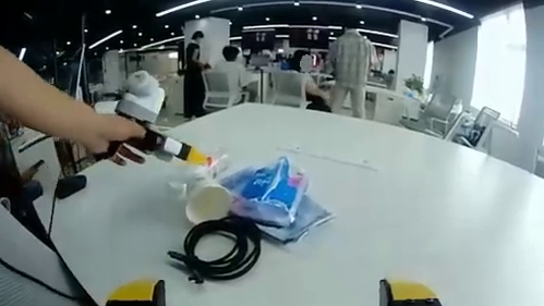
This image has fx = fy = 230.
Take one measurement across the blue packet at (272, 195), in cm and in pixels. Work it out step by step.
True span ≈ 14.0 cm
Endpoints: (231, 209), (308, 183)
Apparent span = √((308 - 231)² + (209 - 183)²) = 81 px
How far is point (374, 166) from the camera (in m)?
0.578
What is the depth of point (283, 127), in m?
0.854
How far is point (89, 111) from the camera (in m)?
0.231
